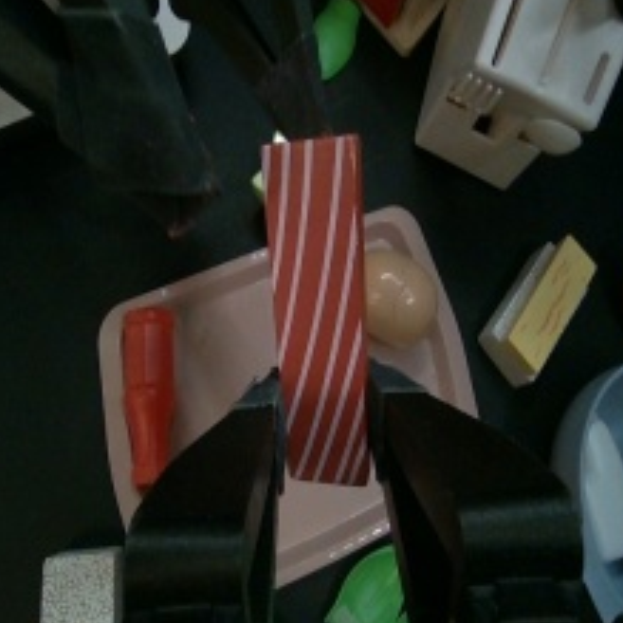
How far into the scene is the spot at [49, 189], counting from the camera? 32.1 centimetres
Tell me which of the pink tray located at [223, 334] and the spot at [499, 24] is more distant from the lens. the pink tray located at [223, 334]
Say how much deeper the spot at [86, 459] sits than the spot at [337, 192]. 16.5 centimetres
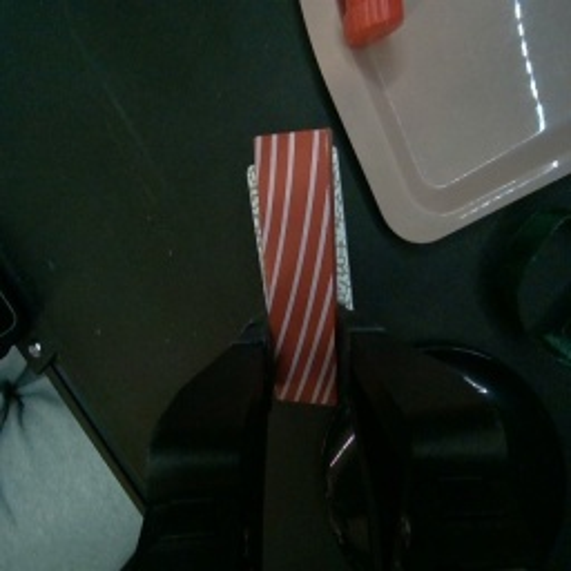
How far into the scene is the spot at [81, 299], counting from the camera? 20.4 centimetres
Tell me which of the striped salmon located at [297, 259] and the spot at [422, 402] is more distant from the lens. the striped salmon located at [297, 259]
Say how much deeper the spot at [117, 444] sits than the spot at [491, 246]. 7.0 centimetres
